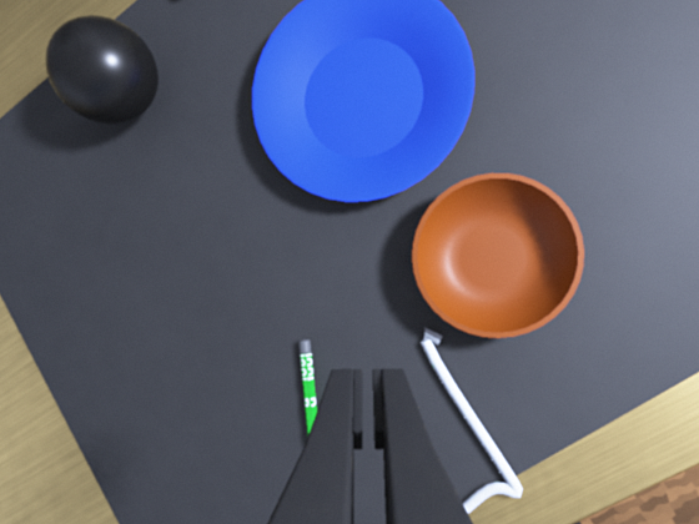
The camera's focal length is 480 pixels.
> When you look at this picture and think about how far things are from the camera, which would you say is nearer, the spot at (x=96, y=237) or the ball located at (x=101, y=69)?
That would be the ball located at (x=101, y=69).
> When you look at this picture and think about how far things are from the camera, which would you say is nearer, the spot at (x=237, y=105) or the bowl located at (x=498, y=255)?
That would be the bowl located at (x=498, y=255).
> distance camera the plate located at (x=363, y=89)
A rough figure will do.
The depth is 33 cm.
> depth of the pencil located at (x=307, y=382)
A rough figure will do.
Approximately 32 cm.
